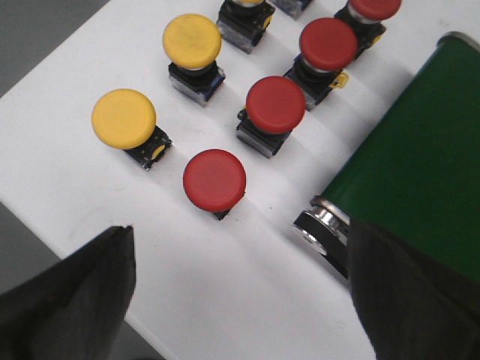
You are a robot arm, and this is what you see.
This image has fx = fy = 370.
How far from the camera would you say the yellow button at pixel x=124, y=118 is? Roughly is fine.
22 cm.
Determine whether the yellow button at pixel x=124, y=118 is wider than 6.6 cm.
No.
